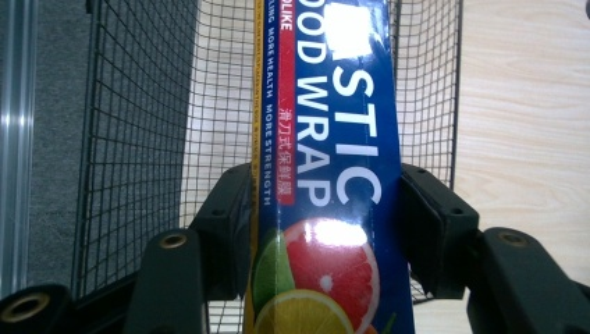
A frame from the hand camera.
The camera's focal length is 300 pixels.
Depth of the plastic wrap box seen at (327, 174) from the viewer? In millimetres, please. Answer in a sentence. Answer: The camera depth at the plastic wrap box seen at (327, 174) is 86 millimetres.
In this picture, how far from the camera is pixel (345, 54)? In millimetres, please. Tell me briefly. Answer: In camera coordinates, pixel (345, 54) has a depth of 97 millimetres.
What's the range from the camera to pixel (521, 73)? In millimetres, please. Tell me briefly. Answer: The camera's distance to pixel (521, 73) comes out to 405 millimetres.
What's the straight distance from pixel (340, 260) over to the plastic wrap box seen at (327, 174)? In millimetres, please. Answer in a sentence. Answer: Between pixel (340, 260) and the plastic wrap box seen at (327, 174), the distance is 24 millimetres.
